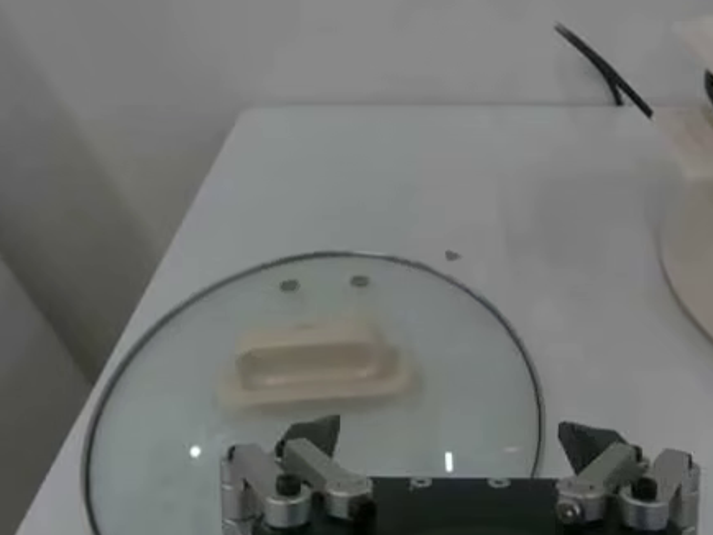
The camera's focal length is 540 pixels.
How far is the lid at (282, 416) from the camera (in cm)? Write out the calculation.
Actual size ~ 28.7 cm
Edge pixels: (86, 499), (507, 322)
Size in pixels = sqrt((507 - 86)**2 + (499 - 322)**2) = 457 px
Distance from the camera = focal length * actual size / size in pixels = 540 * 28.7 / 457 = 33.9 cm
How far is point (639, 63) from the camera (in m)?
0.615
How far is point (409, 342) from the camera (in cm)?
38.3
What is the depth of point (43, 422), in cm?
71.5
